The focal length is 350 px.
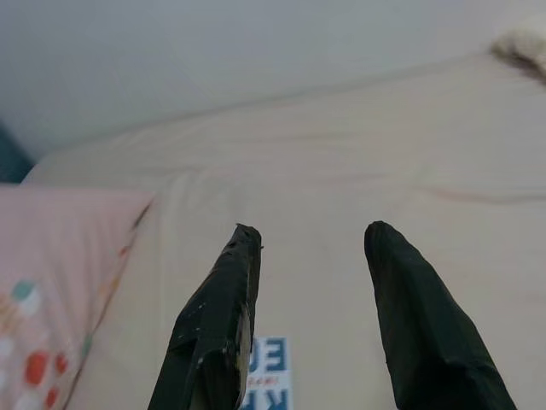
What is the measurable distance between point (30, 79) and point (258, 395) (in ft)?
2.79

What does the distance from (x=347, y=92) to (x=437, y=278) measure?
0.85 meters

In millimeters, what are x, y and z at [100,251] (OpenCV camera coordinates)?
(-278, 74, 549)

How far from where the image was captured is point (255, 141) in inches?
30.85

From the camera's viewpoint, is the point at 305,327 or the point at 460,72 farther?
the point at 460,72

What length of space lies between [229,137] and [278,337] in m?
0.50

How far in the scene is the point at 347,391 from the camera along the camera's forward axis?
15.06 inches

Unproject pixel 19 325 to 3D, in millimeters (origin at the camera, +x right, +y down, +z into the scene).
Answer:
(-306, 143, 414)

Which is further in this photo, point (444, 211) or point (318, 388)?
point (444, 211)

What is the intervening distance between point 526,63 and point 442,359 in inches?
39.90

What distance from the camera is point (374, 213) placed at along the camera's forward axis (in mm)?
565

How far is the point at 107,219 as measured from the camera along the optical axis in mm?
586

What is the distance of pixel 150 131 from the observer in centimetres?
87.0

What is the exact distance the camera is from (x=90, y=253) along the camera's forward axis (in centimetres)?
53.0

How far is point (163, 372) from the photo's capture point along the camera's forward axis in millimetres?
61

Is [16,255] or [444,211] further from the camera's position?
[444,211]

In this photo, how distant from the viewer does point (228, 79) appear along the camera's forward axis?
2.777 ft

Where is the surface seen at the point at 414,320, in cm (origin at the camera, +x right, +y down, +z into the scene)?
(2.7, 2.3, 6.9)

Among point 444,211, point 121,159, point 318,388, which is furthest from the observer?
point 121,159

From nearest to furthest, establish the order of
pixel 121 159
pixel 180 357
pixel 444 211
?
pixel 180 357
pixel 444 211
pixel 121 159

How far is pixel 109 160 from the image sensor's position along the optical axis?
2.685 feet

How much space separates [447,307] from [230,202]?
594 millimetres

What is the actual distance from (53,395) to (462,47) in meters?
1.06
